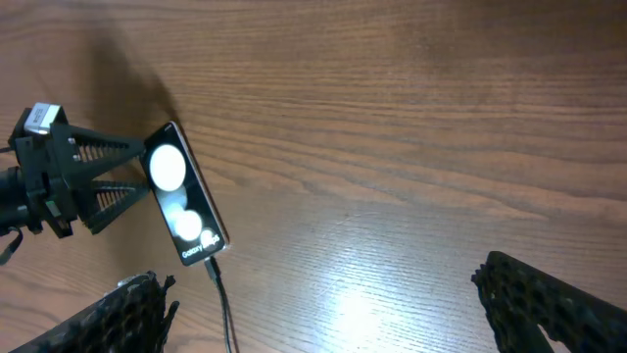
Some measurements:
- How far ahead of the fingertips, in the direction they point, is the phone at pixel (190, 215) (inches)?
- 9.6 inches
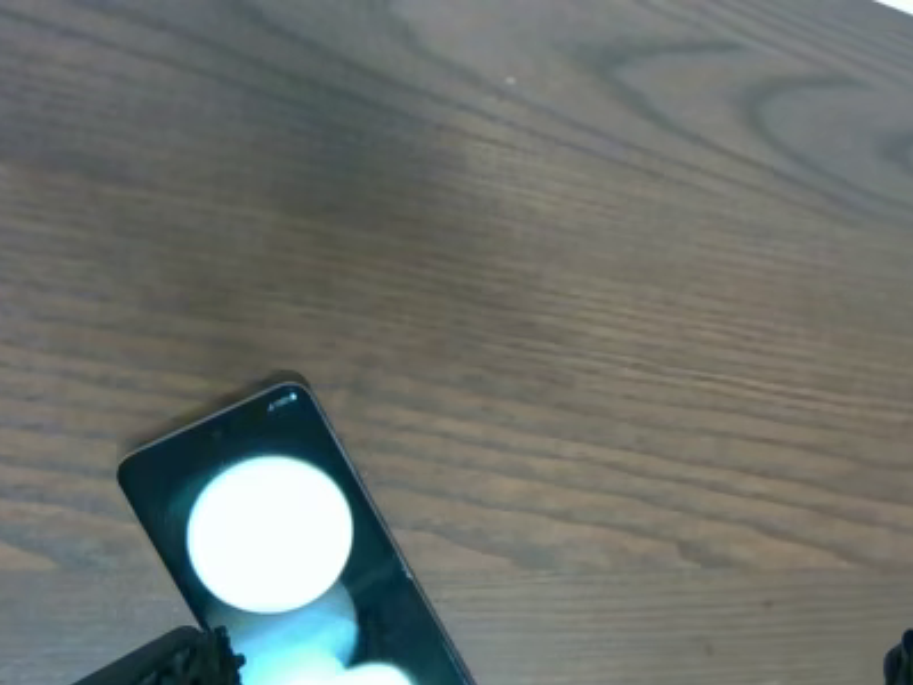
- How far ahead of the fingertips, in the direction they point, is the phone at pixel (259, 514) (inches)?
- 5.9 inches
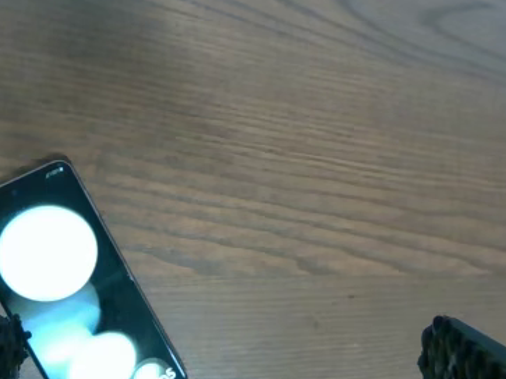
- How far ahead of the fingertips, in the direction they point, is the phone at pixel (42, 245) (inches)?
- 5.9 inches
